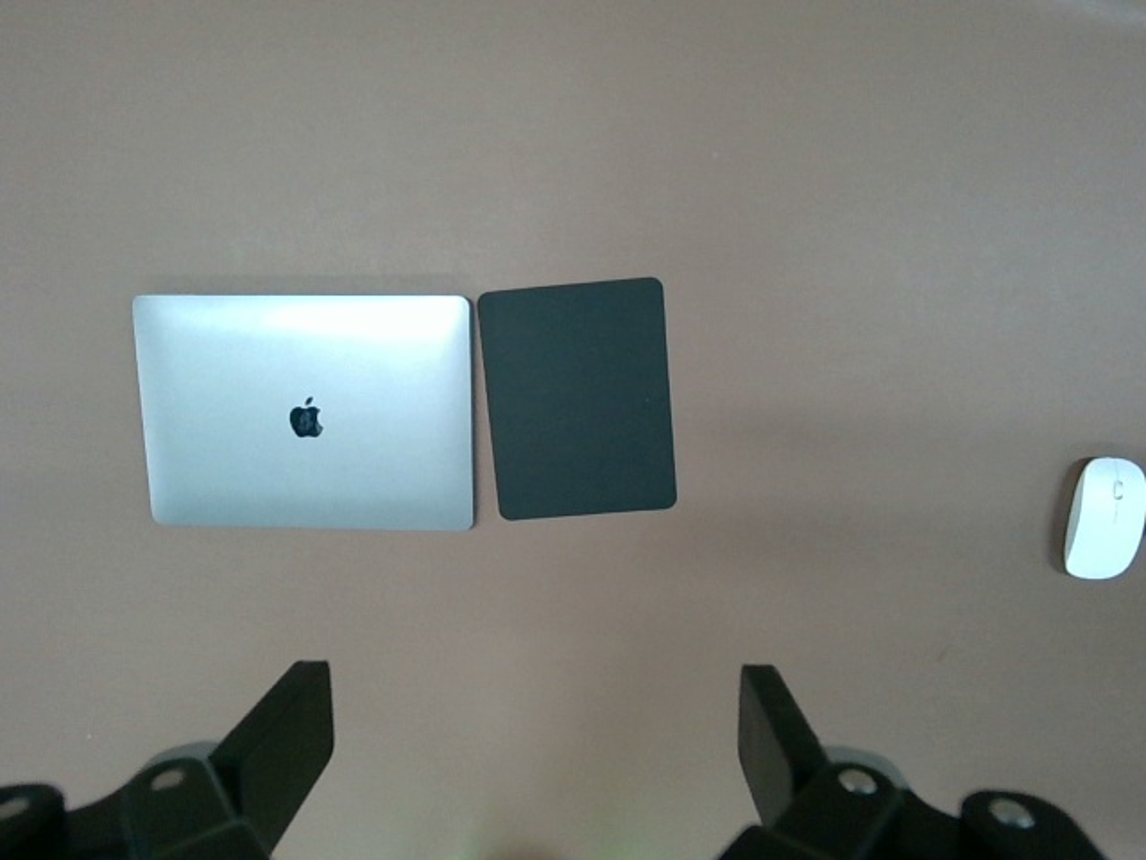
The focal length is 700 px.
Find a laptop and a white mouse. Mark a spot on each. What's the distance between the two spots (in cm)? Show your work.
Laptop: pixel (299, 411), depth ~ 62.4 cm
White mouse: pixel (1107, 511), depth ~ 60.7 cm
Difference across the image ~ 72.4 cm
Depth difference = 62.4 - 60.7 = 1.7 cm
Total distance = sqrt(difference across the image**2 + depth difference**2) = sqrt(72.4**2 + 1.7**2) = 72.4 cm
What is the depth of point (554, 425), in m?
0.629
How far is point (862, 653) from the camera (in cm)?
65.8
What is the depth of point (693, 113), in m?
0.586
